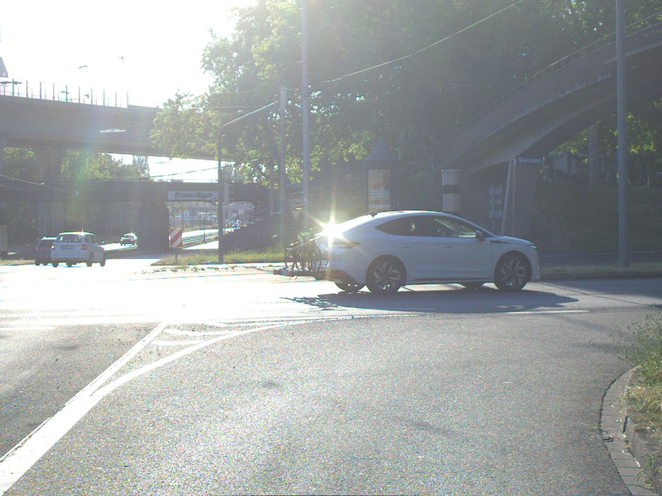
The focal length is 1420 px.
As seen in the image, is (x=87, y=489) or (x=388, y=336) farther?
(x=388, y=336)

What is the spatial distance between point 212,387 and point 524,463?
4.34m

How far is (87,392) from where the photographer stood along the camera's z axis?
1244 cm

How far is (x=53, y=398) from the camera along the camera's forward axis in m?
12.0

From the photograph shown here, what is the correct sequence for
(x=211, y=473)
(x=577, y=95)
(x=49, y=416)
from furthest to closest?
(x=577, y=95) > (x=49, y=416) > (x=211, y=473)

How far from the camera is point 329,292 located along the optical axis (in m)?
27.9

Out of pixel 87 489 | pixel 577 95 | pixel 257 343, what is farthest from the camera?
pixel 577 95

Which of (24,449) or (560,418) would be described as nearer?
(24,449)

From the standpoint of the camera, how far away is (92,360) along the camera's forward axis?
15.2m

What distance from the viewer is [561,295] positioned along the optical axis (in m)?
27.2

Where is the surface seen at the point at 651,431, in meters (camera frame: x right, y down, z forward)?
(2.14, 1.22, 9.53)

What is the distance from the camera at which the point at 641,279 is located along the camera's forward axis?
3239cm

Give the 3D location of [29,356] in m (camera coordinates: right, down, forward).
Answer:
(-3.44, 1.23, 16.15)

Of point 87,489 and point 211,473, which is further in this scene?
point 211,473

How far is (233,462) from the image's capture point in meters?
8.88

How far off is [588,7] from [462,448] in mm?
65209

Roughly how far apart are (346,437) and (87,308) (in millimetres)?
14175

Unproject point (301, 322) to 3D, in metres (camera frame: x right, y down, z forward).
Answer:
(-0.43, 1.07, 20.55)

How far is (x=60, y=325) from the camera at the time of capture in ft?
65.6

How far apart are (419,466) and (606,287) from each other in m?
21.2

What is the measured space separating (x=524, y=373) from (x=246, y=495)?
22.3 ft

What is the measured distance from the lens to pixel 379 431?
404 inches

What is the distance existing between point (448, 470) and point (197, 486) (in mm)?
1604
